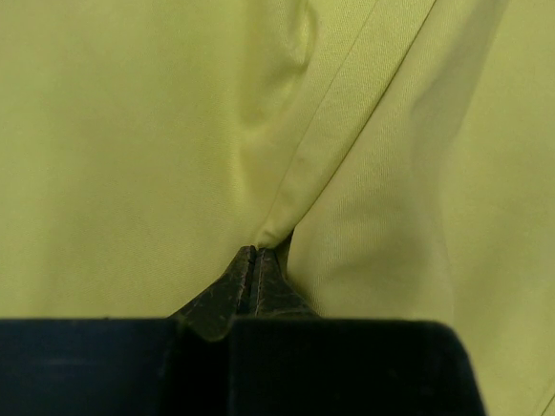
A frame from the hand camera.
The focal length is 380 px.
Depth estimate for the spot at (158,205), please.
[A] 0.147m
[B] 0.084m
[A] 0.147m
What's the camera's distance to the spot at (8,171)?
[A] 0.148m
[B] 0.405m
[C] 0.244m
[A] 0.148m
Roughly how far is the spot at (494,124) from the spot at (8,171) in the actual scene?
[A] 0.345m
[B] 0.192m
[B] 0.192m
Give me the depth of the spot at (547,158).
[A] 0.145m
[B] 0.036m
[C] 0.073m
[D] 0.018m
[A] 0.145m
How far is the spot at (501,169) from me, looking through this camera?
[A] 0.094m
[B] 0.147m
[B] 0.147m
